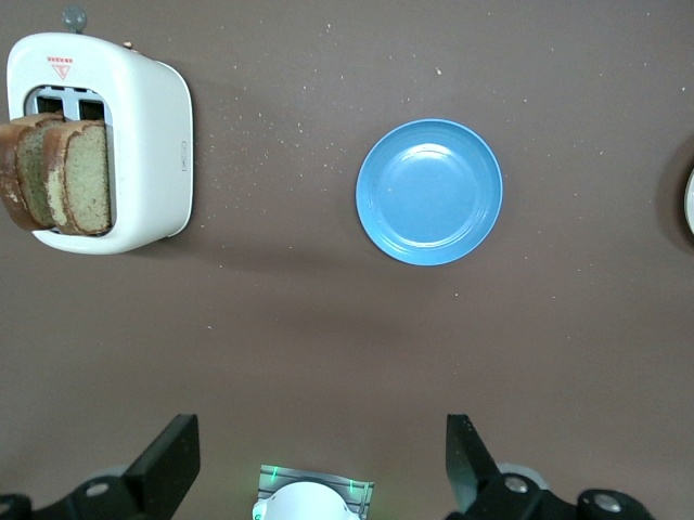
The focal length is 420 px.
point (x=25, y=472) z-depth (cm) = 72.6
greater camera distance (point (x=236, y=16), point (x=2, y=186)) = point (x=236, y=16)
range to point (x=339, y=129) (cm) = 57.3
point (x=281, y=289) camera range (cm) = 63.2
